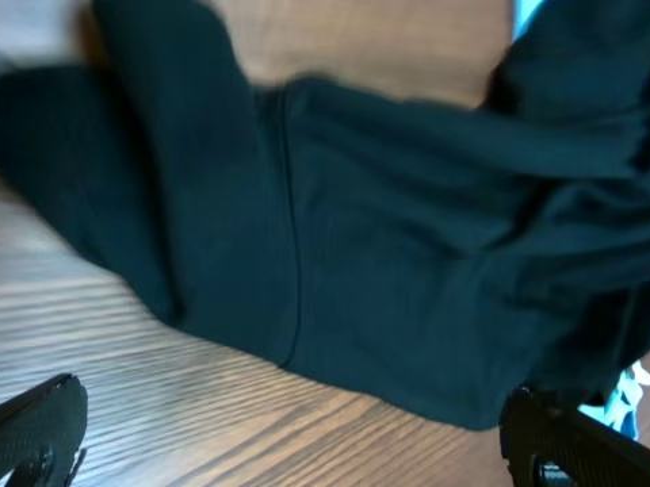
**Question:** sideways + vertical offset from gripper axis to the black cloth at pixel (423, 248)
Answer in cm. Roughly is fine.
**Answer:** 7 to the right, then 4 down

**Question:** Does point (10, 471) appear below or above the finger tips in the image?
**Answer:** below

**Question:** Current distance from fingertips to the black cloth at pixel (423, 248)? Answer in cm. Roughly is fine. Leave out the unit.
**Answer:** 17

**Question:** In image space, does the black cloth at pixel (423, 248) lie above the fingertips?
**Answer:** yes

